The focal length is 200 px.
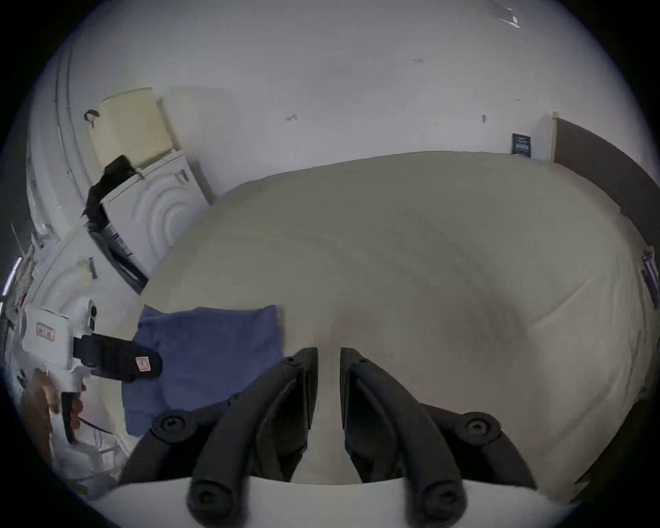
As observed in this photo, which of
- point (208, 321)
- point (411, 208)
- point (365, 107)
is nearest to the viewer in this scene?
point (208, 321)

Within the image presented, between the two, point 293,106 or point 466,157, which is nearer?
point 466,157

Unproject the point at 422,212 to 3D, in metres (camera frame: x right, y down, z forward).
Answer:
(0.189, -0.106, 0.364)

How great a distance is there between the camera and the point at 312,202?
1.684 ft

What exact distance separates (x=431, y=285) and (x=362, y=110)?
86.0cm

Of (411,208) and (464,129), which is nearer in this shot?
(411,208)

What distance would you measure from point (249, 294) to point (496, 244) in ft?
1.404

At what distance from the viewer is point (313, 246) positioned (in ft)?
1.162

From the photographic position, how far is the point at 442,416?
0.162ft

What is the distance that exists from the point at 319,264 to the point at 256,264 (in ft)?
0.430

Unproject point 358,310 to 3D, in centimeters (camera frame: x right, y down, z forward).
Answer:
(3.5, 5.8, 23.8)

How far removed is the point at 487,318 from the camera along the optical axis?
18.1 centimetres

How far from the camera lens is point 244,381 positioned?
195 mm

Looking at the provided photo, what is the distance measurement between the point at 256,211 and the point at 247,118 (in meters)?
0.608

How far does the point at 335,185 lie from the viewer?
57.7 cm

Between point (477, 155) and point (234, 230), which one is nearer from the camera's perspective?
point (234, 230)

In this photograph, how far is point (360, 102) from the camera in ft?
2.211

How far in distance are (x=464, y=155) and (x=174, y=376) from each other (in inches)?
44.88

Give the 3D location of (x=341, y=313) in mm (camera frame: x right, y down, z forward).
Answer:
(14, 62, 241)

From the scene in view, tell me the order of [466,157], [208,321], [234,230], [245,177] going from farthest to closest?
[245,177] > [466,157] > [234,230] > [208,321]

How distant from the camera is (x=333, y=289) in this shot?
27.1cm

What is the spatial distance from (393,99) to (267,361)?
1029 mm

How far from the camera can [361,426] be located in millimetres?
66
